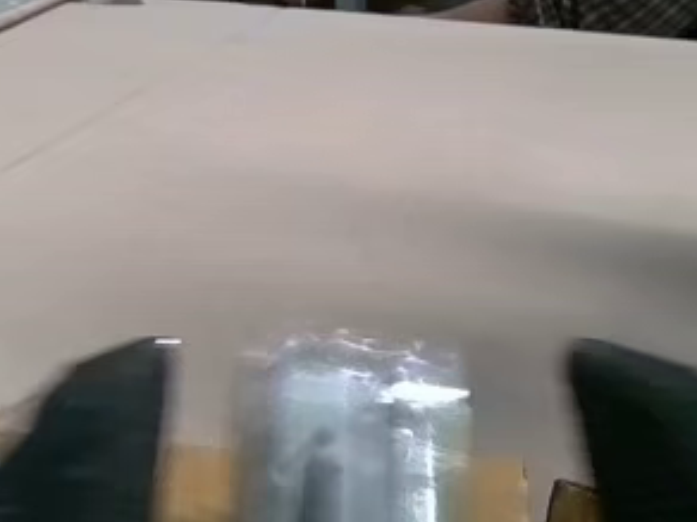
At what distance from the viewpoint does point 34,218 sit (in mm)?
322

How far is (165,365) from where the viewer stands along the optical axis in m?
0.106

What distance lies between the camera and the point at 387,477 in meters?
0.102

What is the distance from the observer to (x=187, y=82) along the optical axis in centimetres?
49.2

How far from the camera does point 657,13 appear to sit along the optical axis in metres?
0.924

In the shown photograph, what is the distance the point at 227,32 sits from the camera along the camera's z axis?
0.599 meters

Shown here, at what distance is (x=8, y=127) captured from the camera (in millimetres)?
412

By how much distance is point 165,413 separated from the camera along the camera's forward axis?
0.101m

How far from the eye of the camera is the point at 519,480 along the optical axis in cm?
14.5
